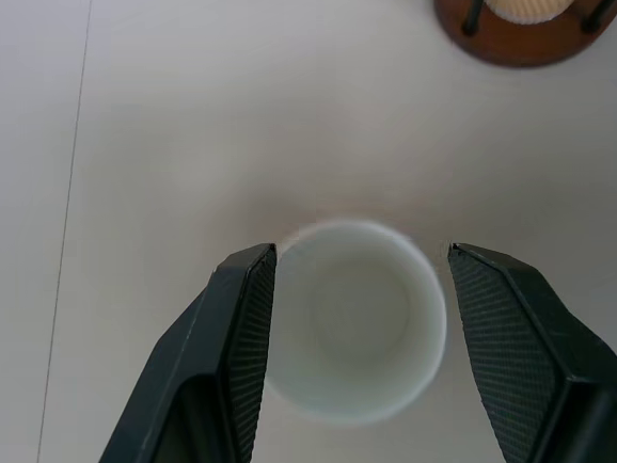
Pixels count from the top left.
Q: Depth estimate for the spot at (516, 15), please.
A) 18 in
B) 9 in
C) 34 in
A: B) 9 in
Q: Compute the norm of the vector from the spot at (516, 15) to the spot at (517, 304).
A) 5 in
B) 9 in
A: B) 9 in
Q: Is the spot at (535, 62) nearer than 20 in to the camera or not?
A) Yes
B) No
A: A) Yes
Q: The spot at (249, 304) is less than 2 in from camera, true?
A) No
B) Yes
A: A) No
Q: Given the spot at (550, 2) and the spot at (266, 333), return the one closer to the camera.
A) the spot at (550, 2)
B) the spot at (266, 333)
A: B) the spot at (266, 333)
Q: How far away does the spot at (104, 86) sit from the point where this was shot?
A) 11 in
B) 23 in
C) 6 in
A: A) 11 in
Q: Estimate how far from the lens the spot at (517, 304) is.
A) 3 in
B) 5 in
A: A) 3 in
